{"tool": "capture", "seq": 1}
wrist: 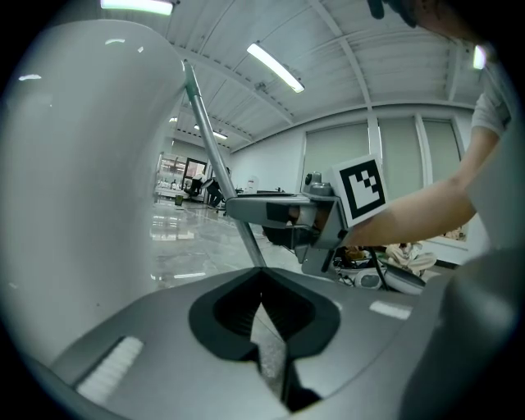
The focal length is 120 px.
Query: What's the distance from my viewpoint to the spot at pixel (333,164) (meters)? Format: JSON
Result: {"value_m": 2.31}
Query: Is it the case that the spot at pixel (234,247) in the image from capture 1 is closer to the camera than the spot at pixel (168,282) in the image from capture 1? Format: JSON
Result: {"value": false}
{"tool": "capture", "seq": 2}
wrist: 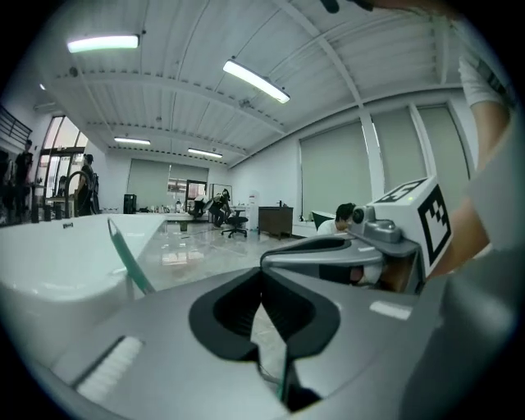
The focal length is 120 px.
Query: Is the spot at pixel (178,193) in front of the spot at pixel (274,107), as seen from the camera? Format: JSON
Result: {"value": false}
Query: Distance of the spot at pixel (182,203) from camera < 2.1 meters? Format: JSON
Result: {"value": false}
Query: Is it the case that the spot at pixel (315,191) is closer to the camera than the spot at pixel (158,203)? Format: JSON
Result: {"value": true}
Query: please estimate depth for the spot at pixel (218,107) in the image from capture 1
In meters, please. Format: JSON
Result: {"value_m": 2.66}
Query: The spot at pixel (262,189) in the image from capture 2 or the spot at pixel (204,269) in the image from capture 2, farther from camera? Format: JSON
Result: {"value": "spot at pixel (262,189) in the image from capture 2"}
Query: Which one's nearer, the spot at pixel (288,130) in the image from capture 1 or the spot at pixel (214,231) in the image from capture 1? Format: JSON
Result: {"value": "spot at pixel (214,231) in the image from capture 1"}
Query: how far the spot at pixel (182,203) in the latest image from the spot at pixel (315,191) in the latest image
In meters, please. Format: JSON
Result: {"value_m": 4.89}
